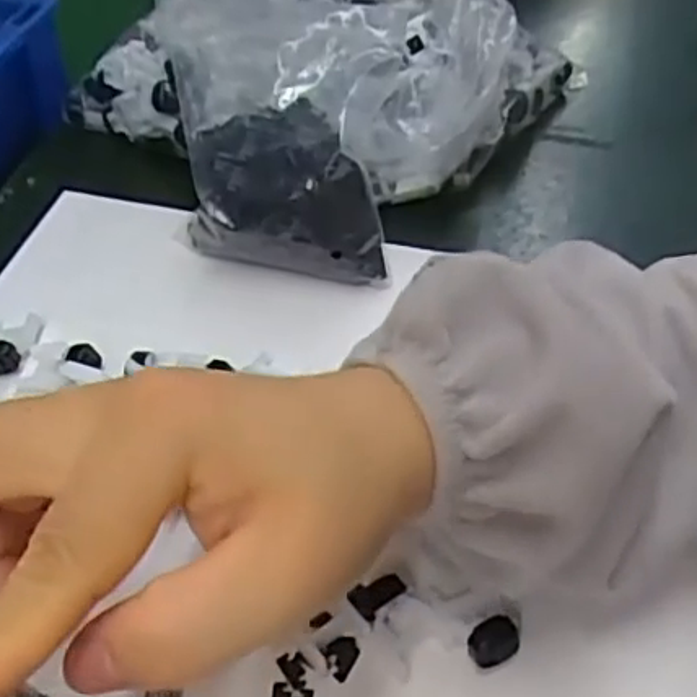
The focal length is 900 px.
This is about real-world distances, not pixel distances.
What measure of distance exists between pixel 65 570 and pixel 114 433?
0.030 meters

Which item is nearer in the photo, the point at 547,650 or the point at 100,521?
the point at 100,521

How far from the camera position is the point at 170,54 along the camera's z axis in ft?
1.470

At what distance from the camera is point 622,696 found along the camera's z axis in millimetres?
274

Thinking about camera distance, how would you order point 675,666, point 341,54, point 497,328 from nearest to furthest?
point 497,328, point 675,666, point 341,54

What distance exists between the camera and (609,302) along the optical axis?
265 millimetres

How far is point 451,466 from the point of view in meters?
0.234

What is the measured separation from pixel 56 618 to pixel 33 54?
37.8 cm

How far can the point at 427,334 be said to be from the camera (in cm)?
24.6

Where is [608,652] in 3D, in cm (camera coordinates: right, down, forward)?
(8.2, 9.6, 28.1)

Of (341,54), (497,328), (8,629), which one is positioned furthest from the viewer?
(341,54)

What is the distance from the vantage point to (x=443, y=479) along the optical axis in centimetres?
23.5

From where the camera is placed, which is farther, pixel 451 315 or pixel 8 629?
pixel 451 315

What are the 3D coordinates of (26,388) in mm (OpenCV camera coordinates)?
(-127, 16, 360)

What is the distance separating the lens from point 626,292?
0.895 feet

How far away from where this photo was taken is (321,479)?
204 millimetres

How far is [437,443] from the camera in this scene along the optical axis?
0.234 metres

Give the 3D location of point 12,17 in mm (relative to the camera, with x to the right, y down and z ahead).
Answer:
(-173, -171, 473)

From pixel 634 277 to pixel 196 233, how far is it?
20.3cm

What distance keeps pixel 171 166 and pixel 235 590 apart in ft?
1.063

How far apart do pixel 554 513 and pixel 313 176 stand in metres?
0.188

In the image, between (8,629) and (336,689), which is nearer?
(8,629)
